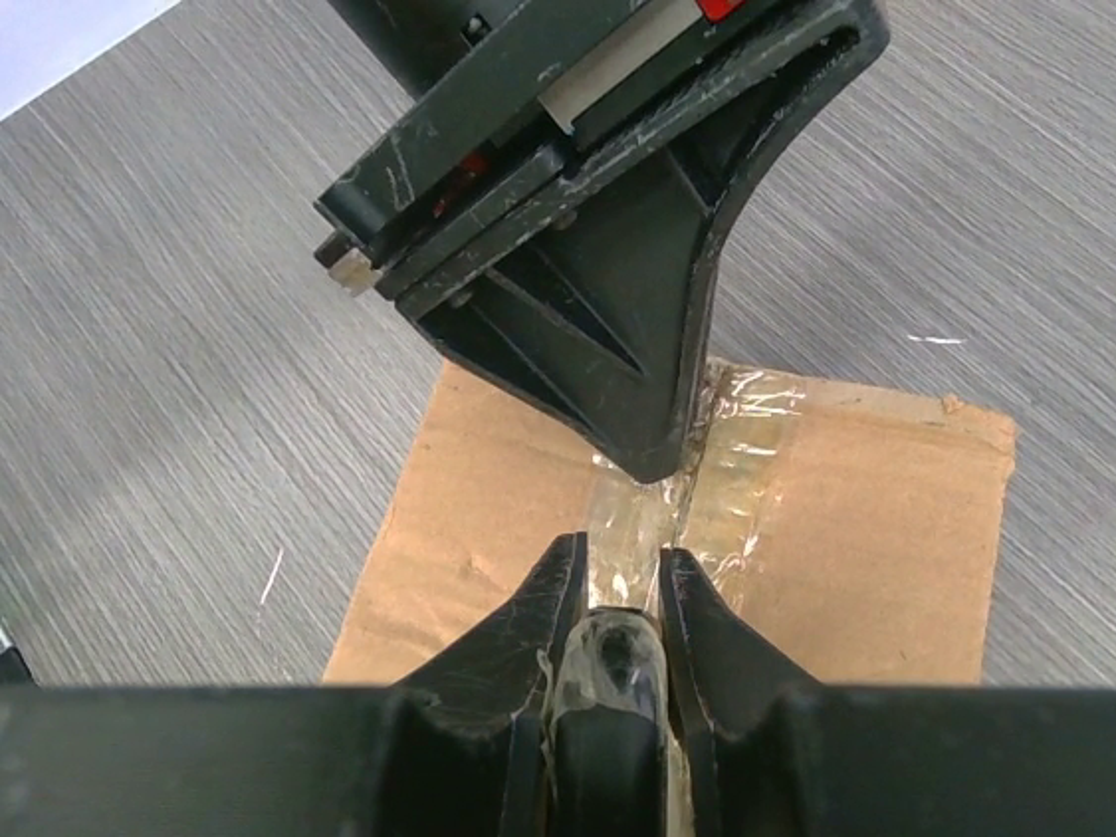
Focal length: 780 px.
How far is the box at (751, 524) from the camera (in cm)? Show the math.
Real span ≈ 16.4 cm
Endpoints: (384, 523), (1000, 525)
Span in pixels = √((1000 − 384)² + (525 − 523)²) = 616 px
Distance = focal length × real span ÷ span in pixels = 780 × 16.4 ÷ 616 = 20.8 cm
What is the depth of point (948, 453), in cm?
20.3
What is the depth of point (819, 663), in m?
0.192
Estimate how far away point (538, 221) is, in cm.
13.4
